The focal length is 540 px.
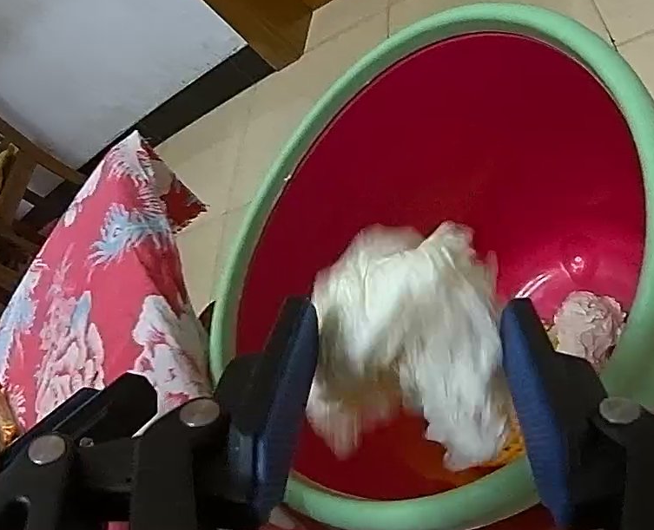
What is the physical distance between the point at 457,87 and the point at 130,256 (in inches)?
9.28

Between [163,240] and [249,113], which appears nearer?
[163,240]

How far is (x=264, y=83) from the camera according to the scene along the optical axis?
1553mm

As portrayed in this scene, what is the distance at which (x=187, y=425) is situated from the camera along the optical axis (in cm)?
8.4

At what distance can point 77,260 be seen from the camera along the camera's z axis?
0.42 metres

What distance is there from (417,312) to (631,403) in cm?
5.9

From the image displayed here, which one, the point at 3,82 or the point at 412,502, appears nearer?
the point at 412,502

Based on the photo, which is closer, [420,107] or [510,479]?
[510,479]

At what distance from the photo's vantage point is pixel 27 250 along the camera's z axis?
167.3cm

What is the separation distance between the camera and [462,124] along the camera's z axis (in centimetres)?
30.7

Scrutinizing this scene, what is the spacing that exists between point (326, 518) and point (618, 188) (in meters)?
0.27

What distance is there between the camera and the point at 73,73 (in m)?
1.59

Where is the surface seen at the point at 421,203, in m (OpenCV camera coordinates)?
(0.065, -0.042, 0.360)

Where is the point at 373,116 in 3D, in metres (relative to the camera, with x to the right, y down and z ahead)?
(0.027, -0.089, 0.311)

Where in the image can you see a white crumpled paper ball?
[406,336]

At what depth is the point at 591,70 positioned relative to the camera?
17.9cm

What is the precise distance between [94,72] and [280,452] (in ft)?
5.94

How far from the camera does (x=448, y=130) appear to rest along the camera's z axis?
1.031 ft
